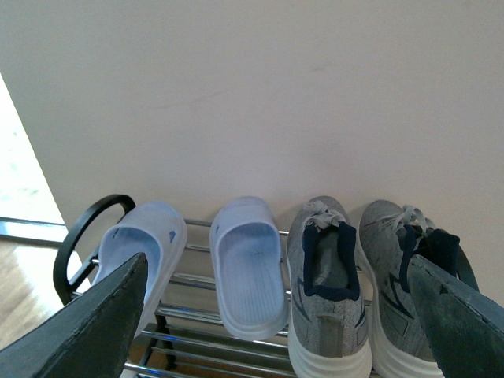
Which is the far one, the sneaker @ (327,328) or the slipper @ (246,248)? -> The slipper
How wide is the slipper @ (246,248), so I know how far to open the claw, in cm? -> 8.8 centimeters
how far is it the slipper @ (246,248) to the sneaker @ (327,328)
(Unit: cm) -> 20.9 centimeters
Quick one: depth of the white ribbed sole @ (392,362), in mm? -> 294 millimeters
